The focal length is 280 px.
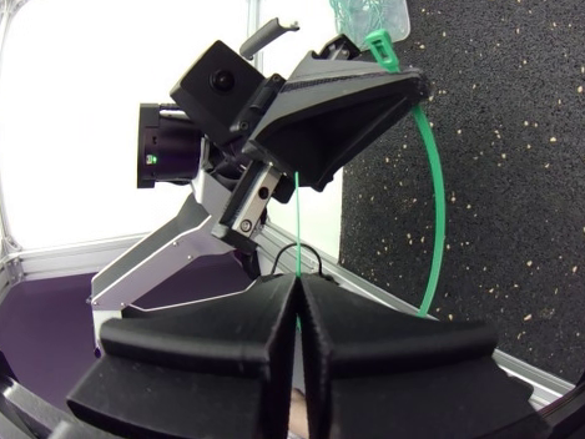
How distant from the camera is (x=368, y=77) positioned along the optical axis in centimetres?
10.2

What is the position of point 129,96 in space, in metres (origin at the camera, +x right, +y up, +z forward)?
(-0.410, 0.298, 0.573)

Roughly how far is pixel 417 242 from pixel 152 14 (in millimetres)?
792

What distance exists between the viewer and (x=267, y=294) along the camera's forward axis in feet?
0.255

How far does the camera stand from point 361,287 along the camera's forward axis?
1.376 feet

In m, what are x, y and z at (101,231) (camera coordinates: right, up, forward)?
(-0.497, -0.037, 0.619)

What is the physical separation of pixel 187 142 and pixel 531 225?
1.055 feet

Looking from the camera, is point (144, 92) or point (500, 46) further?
point (144, 92)

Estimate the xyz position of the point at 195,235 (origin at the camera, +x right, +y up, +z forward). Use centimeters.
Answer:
(-9.0, -1.5, 25.1)

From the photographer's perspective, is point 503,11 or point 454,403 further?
point 503,11

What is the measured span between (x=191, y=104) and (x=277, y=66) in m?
0.549

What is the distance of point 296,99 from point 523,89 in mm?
235

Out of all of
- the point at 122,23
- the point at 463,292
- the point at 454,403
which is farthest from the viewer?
the point at 122,23

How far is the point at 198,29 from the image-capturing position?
0.603m

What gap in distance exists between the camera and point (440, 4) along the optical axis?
22.7cm

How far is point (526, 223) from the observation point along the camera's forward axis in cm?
20.8

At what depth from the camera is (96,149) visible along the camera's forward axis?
566 millimetres

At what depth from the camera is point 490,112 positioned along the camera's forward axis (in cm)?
22.2

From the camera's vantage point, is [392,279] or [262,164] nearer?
[262,164]

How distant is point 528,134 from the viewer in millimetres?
191

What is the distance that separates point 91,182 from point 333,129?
2.265 ft

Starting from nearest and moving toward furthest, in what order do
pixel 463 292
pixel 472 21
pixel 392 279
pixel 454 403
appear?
1. pixel 454 403
2. pixel 472 21
3. pixel 463 292
4. pixel 392 279

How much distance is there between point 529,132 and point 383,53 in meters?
0.216
